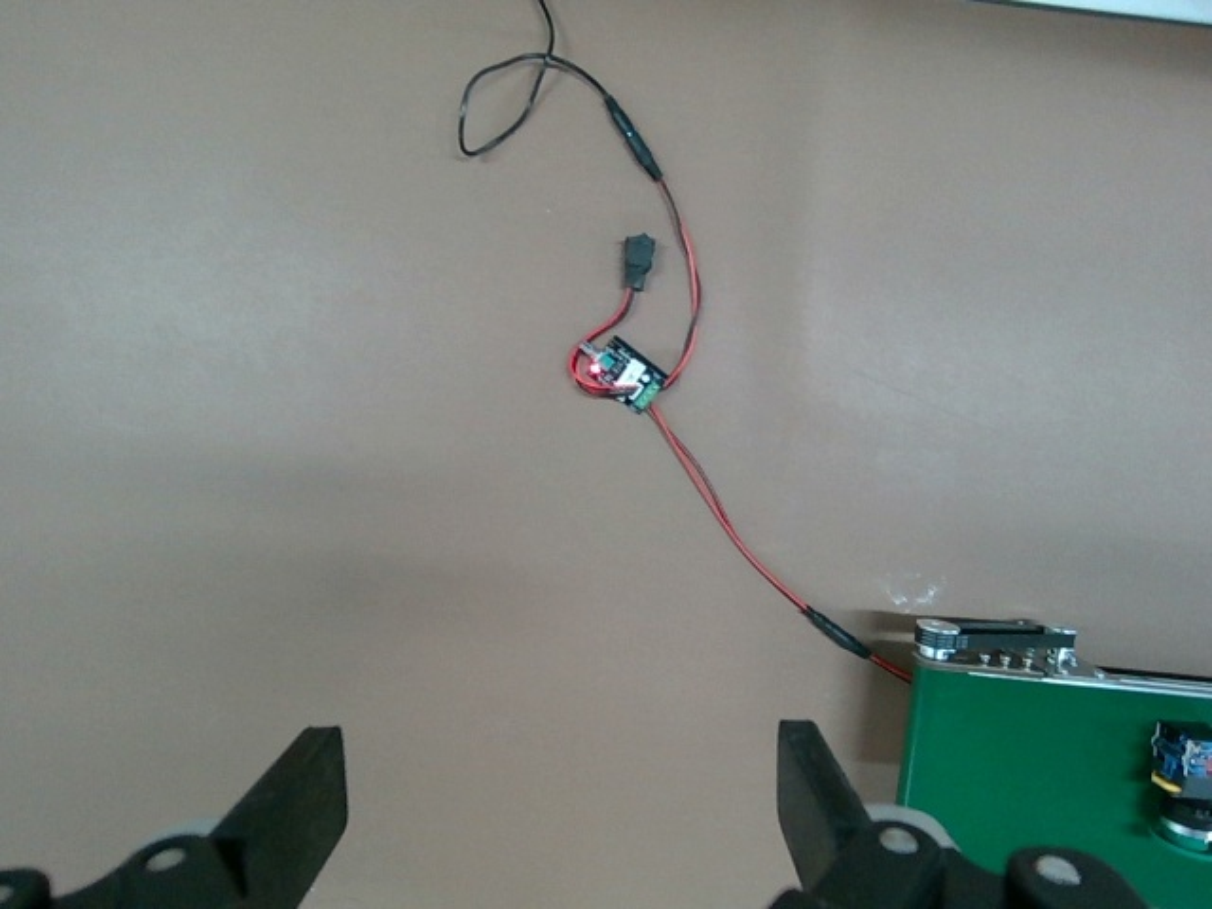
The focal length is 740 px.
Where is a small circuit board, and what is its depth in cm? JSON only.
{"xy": [620, 368], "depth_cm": 52.5}
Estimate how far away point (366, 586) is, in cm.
54.8
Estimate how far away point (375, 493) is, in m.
0.54
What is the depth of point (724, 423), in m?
0.54
